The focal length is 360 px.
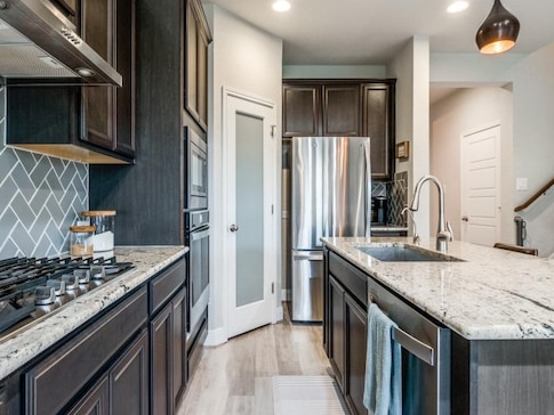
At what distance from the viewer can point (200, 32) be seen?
2.61m

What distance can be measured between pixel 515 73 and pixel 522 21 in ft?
3.20

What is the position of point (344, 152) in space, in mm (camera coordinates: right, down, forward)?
(652, -542, 3545)

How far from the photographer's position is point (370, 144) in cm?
403

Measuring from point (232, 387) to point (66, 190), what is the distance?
153 cm

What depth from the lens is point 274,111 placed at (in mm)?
3488

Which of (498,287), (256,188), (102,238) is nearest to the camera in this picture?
(498,287)

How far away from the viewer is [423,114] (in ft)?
11.9

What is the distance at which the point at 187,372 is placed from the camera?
82.0 inches

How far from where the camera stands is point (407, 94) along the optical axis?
3783 mm

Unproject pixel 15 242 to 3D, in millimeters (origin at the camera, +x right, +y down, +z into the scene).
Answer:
(-1071, 142, 1435)

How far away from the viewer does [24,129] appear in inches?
54.2

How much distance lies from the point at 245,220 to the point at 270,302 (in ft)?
2.78

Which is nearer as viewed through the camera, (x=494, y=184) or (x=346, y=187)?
(x=346, y=187)

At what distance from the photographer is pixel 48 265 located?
1274mm

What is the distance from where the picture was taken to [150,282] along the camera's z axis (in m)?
1.40

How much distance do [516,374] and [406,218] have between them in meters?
3.20

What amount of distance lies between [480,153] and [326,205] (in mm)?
2816

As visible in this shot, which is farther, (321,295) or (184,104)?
(321,295)

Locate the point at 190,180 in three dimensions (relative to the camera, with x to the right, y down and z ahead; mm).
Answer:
(-544, -167, 2226)

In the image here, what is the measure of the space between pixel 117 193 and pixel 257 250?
1.54m

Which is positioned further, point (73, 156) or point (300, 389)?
point (300, 389)

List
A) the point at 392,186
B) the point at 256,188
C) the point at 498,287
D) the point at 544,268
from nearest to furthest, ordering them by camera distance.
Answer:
the point at 498,287 → the point at 544,268 → the point at 256,188 → the point at 392,186
